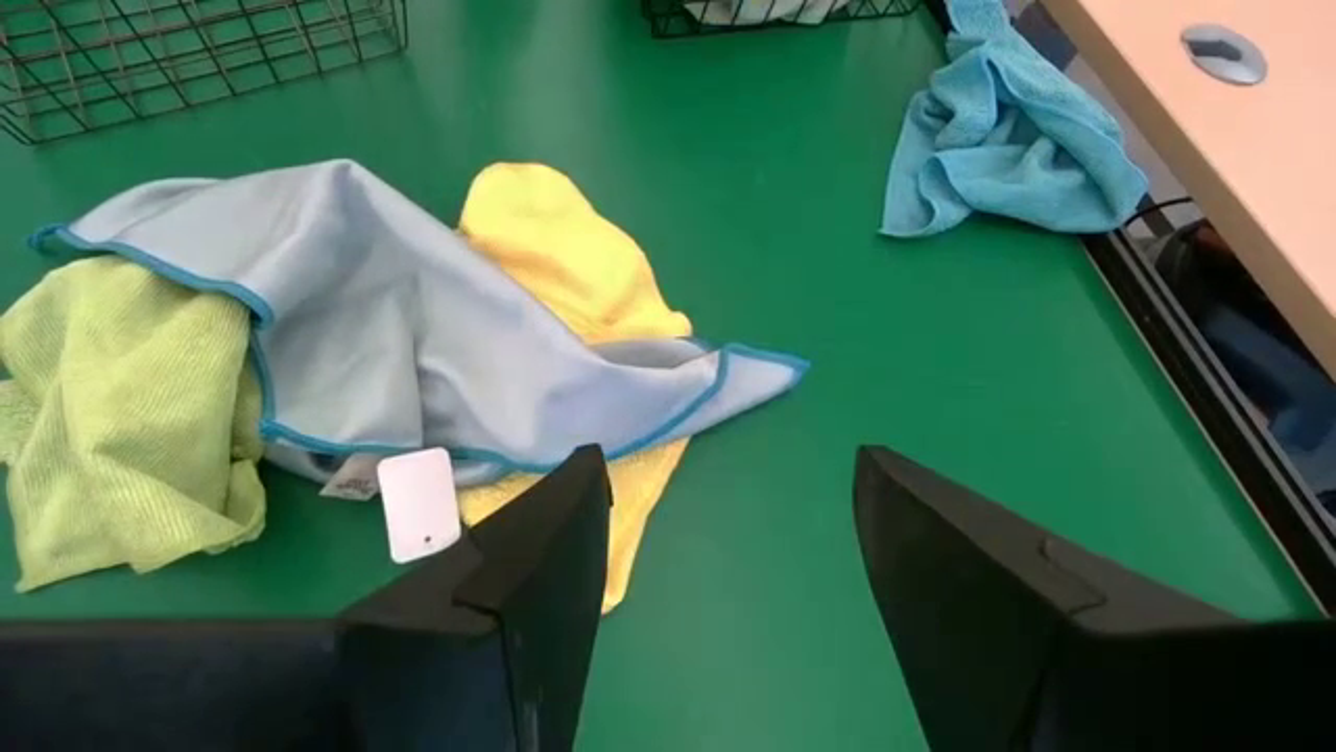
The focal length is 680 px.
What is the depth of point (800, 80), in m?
0.53
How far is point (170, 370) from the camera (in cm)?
29.6
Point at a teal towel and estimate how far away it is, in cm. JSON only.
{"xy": [1009, 149], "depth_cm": 49.4}
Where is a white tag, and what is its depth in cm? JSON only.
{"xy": [414, 473], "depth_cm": 32.4}
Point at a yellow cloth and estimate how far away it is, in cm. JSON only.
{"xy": [531, 222], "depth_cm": 40.2}
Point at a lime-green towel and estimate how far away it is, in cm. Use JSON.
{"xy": [132, 448], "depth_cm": 27.2}
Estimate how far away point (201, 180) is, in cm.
38.3
